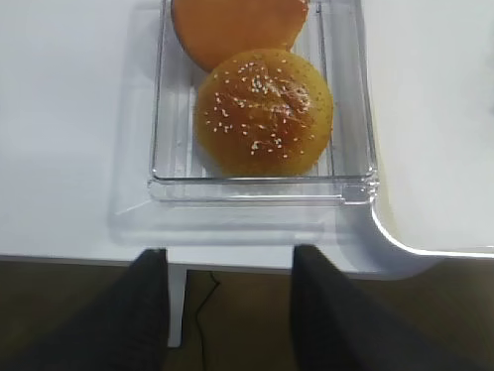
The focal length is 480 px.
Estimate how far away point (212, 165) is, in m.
0.343
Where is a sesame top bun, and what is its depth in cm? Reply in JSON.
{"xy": [263, 119], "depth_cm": 30.9}
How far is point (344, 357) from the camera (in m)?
0.075
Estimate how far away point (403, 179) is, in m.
0.331
